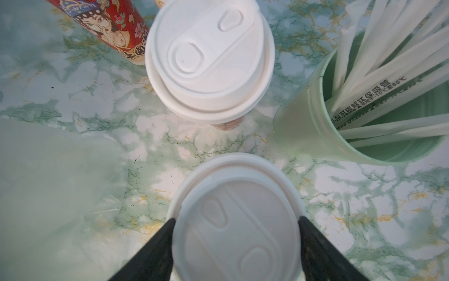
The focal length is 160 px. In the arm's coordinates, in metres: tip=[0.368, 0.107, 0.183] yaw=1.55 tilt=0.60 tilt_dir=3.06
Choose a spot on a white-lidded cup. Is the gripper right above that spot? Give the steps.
White-lidded cup: at (209, 54)
Where the gripper would land: (234, 226)
Gap right in the image ≈ -0.016 m
Gap up in the image ≈ 0.100 m
Image right, in the arm's axes = (cos(yaw), sin(yaw)) = (cos(1.55), sin(1.55)) = (0.021, 1.000)
Image up, in the arm's axes = (-sin(yaw), cos(yaw)) = (-1.000, 0.021)
Move = gap right * image right + gap up * image up = -0.016 * (0.021, 1.000) + 0.100 * (-1.000, 0.021) = (-0.100, -0.014) m
New position = tip + move = (0.368, 0.107) + (-0.100, -0.014) = (0.268, 0.093) m
Length of the move = sqrt((-0.100)^2 + (-0.014)^2) = 0.101 m
Lined up (within 0.02 m)? 0.101 >= 0.02, so no
